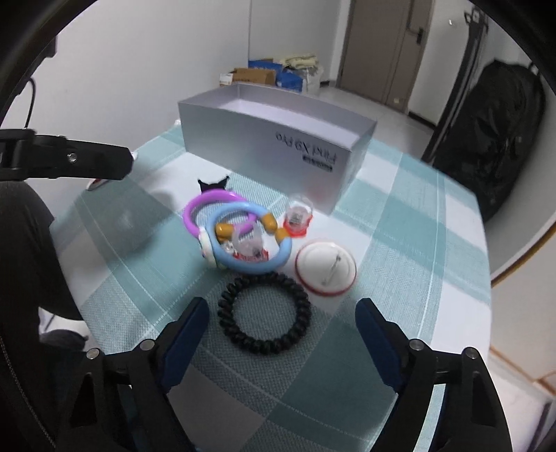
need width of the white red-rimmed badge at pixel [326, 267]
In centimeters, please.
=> Roughly 4.2 centimeters.
